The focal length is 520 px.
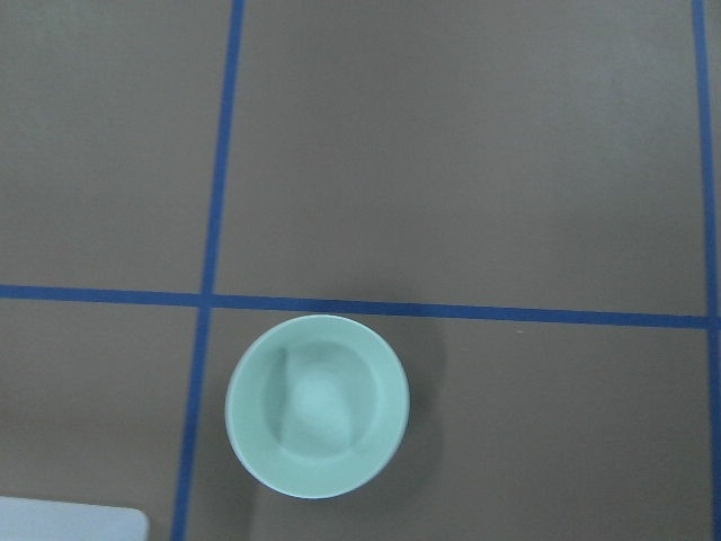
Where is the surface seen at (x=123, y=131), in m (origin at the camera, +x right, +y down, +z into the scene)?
(-0.185, -0.111, 0.408)

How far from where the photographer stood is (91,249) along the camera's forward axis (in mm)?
394

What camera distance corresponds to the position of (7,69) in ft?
1.35

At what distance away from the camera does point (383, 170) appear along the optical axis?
16.35 inches

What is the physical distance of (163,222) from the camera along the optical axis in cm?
40.0

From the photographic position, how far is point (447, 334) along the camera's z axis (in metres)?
0.40

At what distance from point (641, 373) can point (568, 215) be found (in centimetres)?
13.4

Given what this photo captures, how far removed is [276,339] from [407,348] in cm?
9.9

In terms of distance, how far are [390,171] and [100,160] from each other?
8.84 inches

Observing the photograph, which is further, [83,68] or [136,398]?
[83,68]

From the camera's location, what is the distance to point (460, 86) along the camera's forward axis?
428 millimetres

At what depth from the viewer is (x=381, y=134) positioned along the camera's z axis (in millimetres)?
419

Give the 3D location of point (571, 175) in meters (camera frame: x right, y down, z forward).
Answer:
(0.170, -0.079, 0.423)

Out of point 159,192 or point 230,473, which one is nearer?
point 230,473

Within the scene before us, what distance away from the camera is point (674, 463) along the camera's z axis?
0.40 meters

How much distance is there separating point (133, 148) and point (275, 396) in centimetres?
22.0

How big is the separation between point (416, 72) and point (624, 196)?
19.6 centimetres

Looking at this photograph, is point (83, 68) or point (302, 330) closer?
point (302, 330)

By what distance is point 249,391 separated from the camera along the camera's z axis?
0.37m

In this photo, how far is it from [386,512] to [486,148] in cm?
28.9

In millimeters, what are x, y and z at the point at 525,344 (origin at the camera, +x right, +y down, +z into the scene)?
(126, 54, 402)
